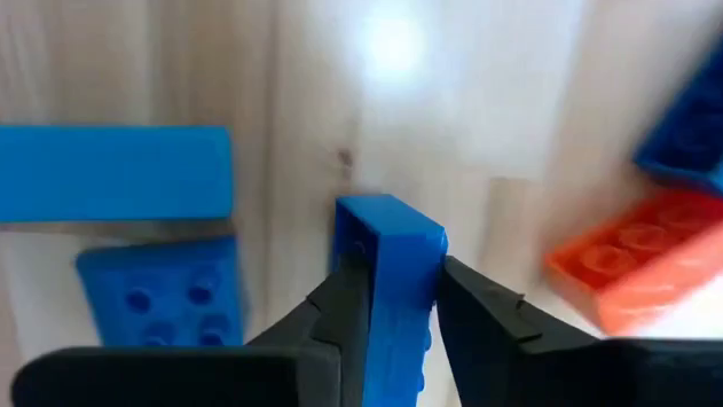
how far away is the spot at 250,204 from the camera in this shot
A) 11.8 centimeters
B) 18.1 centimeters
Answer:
A) 11.8 centimeters
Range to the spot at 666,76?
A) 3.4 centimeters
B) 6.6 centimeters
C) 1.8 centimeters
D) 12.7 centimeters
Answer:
D) 12.7 centimeters
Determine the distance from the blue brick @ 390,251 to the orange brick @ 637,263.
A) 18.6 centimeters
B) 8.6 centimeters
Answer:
B) 8.6 centimeters
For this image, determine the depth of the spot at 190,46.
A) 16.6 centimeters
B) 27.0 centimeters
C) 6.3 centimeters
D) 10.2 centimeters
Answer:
D) 10.2 centimeters
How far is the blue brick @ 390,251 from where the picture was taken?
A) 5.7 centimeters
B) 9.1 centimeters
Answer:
B) 9.1 centimeters
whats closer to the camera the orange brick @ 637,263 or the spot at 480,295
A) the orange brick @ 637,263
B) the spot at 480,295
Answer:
B) the spot at 480,295
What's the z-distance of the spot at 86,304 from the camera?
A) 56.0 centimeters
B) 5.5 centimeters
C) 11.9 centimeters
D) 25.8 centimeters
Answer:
C) 11.9 centimeters
